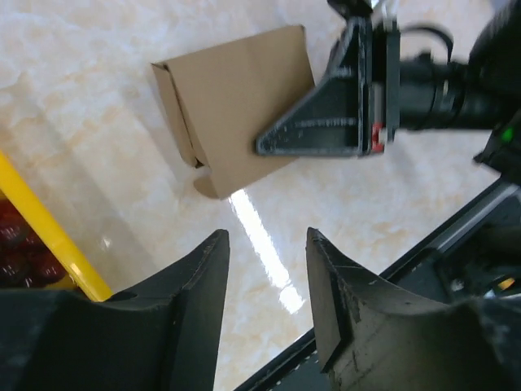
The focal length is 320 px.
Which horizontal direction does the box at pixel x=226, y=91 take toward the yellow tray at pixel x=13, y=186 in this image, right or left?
left
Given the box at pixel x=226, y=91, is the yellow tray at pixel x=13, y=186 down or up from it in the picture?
down
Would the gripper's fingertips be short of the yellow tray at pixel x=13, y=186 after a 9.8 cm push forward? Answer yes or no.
no
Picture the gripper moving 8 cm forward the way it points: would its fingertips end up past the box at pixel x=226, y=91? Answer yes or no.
no
